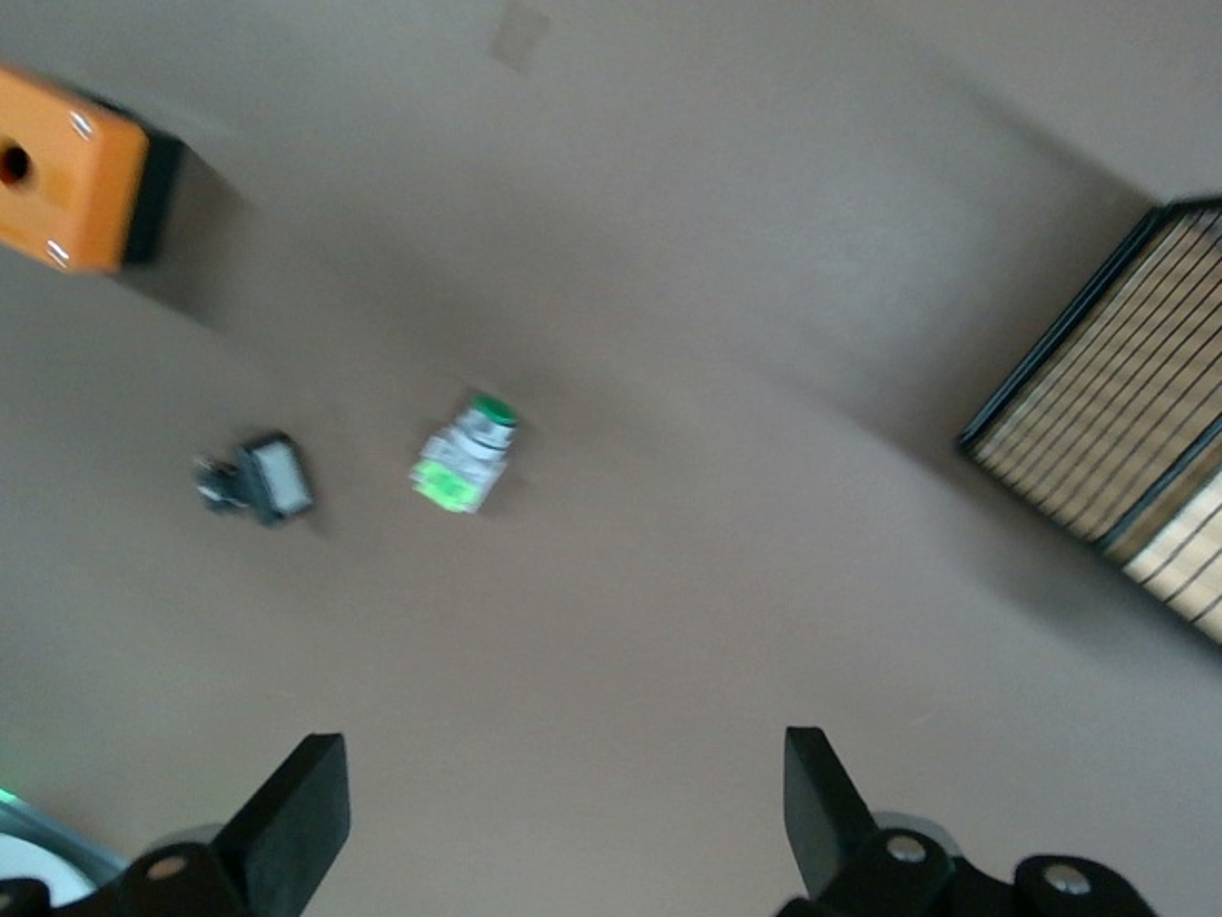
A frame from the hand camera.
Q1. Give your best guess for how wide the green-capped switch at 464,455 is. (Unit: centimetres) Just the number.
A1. 4.3

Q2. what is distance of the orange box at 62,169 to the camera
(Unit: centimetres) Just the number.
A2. 35.4

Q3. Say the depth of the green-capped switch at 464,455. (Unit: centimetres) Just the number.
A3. 41.6

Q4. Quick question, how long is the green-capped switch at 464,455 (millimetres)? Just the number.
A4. 70

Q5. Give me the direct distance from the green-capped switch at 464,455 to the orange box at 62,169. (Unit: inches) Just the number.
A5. 9.3

